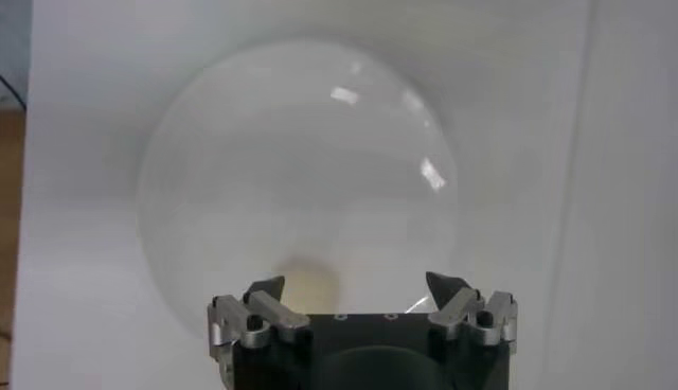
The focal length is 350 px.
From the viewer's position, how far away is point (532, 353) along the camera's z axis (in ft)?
1.57

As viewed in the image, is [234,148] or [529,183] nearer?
[234,148]

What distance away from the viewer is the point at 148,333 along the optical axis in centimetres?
31.9

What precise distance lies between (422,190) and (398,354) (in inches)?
10.51

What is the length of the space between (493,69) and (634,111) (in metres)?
0.24

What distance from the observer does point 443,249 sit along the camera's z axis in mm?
390

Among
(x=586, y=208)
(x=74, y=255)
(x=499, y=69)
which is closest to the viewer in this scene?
(x=74, y=255)

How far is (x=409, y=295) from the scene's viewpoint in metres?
0.39

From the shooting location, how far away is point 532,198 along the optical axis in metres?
0.45

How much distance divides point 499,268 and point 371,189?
0.21 m

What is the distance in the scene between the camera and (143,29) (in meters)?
0.30

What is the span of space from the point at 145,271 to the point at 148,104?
0.15 metres

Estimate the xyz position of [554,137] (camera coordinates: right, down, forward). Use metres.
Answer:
(0.272, -0.080, 0.449)

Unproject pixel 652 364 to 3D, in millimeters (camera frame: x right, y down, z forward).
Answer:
(485, 258, 548)

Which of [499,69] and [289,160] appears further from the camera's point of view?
[499,69]

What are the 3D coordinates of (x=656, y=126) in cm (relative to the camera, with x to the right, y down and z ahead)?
(44.6, -10.3, 49.5)

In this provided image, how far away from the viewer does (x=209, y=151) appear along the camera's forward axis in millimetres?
316

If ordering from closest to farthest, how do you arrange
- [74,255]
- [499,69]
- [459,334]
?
[459,334], [74,255], [499,69]

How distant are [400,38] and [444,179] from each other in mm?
157

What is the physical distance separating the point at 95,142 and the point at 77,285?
123 mm

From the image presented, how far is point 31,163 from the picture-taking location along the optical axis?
0.28 m

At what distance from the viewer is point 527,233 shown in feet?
1.49

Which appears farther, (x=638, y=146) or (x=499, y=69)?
(x=638, y=146)
